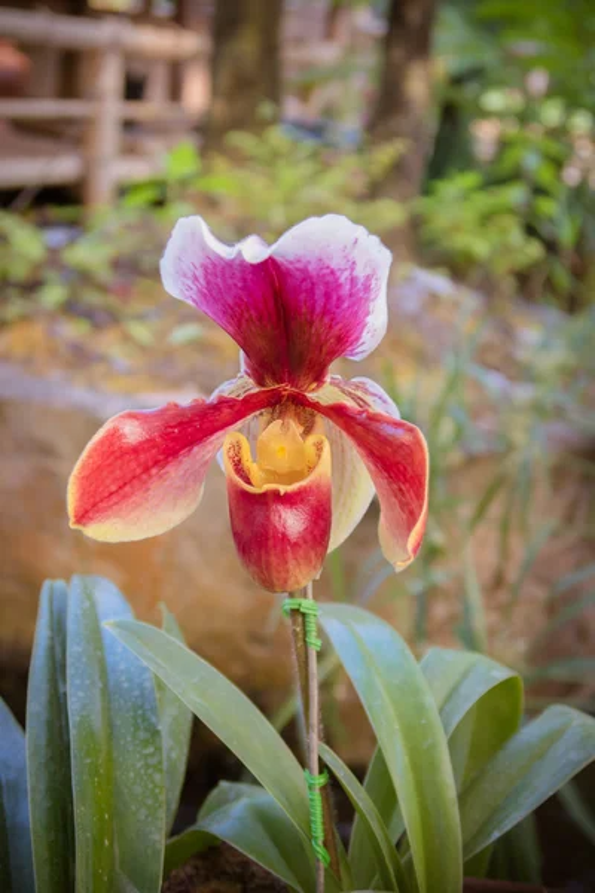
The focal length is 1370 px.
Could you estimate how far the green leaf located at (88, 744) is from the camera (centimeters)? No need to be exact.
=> about 42 centimeters
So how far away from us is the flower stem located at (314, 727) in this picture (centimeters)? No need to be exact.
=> about 40 centimeters
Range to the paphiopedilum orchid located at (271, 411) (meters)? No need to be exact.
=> about 0.41 meters
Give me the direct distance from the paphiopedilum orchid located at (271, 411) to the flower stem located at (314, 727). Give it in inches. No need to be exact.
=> about 4 inches
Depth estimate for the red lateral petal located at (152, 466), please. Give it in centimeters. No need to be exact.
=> about 40 centimeters
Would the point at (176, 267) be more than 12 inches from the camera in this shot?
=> yes
